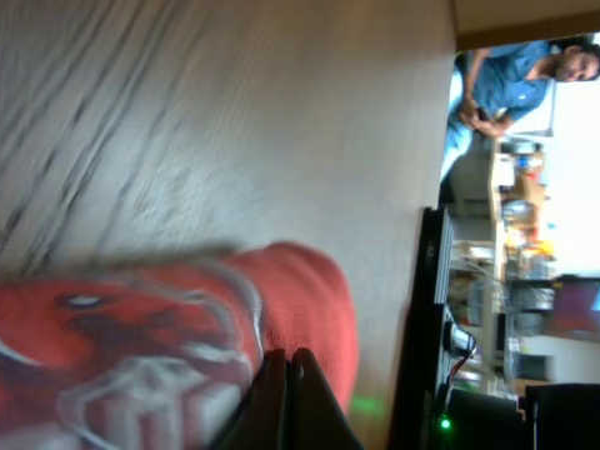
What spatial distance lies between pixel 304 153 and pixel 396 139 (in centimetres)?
15.3

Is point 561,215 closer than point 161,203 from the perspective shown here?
No

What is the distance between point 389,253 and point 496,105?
2.096 meters

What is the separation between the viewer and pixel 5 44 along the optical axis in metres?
0.075

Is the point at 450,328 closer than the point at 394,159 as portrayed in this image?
No

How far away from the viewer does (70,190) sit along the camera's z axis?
0.087m

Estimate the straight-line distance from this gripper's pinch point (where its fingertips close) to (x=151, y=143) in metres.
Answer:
0.067

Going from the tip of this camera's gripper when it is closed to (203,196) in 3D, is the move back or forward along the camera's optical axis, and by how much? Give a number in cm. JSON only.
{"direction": "forward", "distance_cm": 2.9}

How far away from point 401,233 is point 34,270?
0.948ft

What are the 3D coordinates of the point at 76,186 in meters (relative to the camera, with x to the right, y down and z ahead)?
(-0.049, -0.008, 0.088)

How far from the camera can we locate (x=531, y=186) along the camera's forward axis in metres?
2.628

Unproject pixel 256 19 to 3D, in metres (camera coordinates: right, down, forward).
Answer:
(-0.016, -0.074, 0.146)

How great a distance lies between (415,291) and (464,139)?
1.887m

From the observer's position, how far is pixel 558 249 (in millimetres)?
2893

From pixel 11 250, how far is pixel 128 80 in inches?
1.89

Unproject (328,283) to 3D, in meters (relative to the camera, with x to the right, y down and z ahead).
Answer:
(0.008, 0.017, 0.116)

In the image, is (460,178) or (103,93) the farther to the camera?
(460,178)

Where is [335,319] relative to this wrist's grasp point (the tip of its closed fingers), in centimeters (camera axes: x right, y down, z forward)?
(1.2, -0.8, 1.5)

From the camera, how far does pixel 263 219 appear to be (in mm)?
153

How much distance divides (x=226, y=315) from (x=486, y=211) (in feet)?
9.671

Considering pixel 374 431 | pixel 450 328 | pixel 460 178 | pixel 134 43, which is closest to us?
pixel 134 43

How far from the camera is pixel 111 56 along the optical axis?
0.311 ft

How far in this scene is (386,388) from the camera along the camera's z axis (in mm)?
309

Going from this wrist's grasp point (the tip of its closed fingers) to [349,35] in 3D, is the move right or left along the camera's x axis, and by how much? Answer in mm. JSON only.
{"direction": "right", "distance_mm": 29}

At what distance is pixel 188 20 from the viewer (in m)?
0.116

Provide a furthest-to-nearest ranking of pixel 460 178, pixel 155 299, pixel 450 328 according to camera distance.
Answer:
1. pixel 460 178
2. pixel 450 328
3. pixel 155 299

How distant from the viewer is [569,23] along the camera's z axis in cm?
54.3
